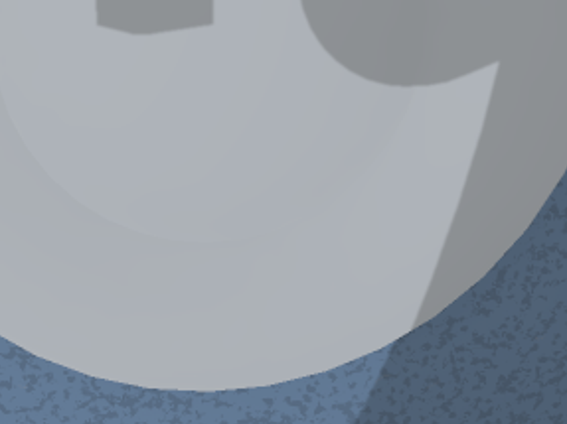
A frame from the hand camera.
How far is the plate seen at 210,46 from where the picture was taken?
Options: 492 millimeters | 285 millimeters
285 millimeters
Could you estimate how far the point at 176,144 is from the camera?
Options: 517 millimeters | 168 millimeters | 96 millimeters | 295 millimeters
295 millimeters
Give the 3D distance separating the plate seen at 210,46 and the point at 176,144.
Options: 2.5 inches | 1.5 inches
1.5 inches
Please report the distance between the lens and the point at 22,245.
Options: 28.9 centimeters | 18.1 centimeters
28.9 centimeters
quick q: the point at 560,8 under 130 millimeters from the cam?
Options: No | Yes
No
